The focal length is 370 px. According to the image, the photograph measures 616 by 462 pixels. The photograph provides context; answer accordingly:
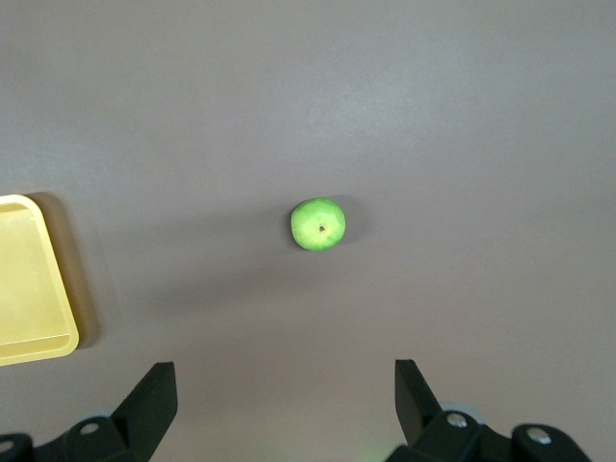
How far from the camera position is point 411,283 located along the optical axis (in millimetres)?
599

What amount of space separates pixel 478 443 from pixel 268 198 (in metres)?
0.497

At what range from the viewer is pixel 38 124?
0.546 m

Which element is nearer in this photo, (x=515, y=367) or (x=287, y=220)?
(x=287, y=220)

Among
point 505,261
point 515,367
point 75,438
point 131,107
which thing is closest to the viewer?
point 75,438

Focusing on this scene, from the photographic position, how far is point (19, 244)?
583 millimetres

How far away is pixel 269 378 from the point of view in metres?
0.637

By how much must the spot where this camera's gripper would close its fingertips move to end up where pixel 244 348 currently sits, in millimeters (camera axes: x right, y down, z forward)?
(-99, 136, 461)

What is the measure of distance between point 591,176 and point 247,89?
0.533 metres

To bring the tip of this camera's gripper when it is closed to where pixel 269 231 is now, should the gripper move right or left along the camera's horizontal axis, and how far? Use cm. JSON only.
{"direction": "left", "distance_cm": 5.2}

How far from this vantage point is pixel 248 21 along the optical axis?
517 millimetres

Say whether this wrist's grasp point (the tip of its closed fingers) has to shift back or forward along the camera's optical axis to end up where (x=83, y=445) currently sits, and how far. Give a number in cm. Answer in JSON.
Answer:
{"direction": "back", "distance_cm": 6.7}

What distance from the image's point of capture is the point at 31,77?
1.746ft

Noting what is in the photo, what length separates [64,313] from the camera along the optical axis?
57.6cm

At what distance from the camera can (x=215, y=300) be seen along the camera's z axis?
0.606m

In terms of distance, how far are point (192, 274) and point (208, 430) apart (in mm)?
292

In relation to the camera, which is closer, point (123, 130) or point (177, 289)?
point (123, 130)

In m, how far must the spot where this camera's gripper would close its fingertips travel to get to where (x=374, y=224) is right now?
0.436

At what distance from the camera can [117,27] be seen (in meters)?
0.518

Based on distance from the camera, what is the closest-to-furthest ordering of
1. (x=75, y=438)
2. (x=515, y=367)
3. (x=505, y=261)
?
1. (x=75, y=438)
2. (x=505, y=261)
3. (x=515, y=367)

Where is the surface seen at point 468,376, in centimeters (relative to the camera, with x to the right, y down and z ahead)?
(27.1, 24.8, 63.5)

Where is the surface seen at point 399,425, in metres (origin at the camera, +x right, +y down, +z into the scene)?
(0.159, 0.343, 0.656)

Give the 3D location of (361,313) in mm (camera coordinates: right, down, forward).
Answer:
(84, 132, 611)

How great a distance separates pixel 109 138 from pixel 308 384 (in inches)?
19.96

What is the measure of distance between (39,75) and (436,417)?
663mm

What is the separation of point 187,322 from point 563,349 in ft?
2.079
